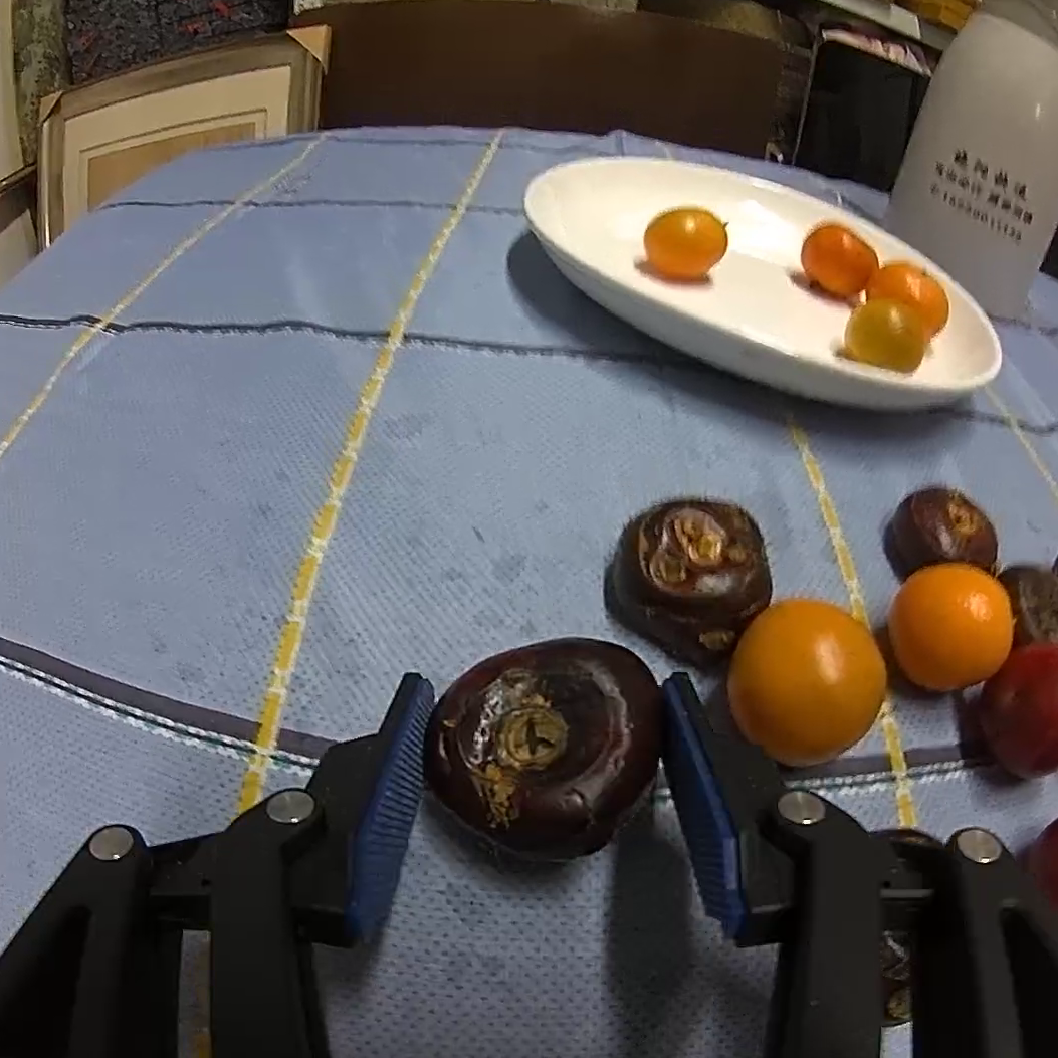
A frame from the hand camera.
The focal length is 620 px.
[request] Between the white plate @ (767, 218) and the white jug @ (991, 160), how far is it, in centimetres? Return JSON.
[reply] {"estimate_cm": 18.6}
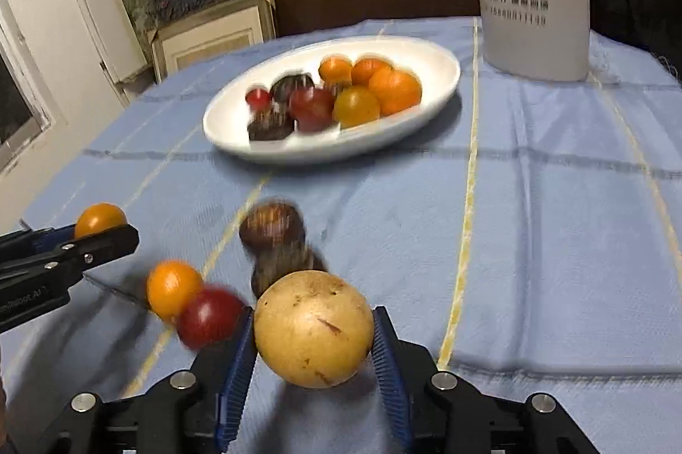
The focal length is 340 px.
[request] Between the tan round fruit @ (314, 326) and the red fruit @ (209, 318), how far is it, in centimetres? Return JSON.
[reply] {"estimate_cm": 7.5}
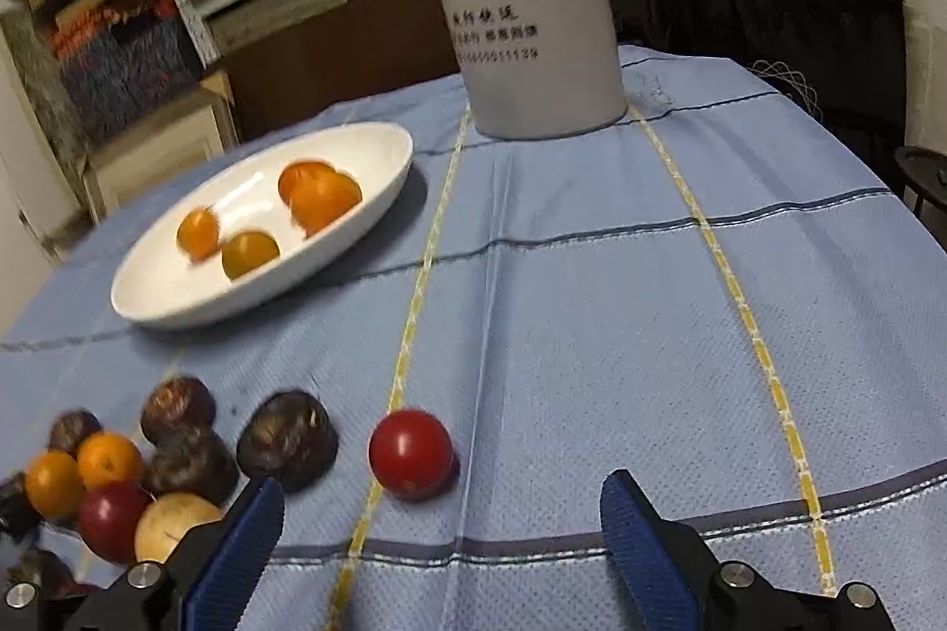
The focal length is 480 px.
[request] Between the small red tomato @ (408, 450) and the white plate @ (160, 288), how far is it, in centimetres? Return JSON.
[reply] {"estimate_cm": 28.8}
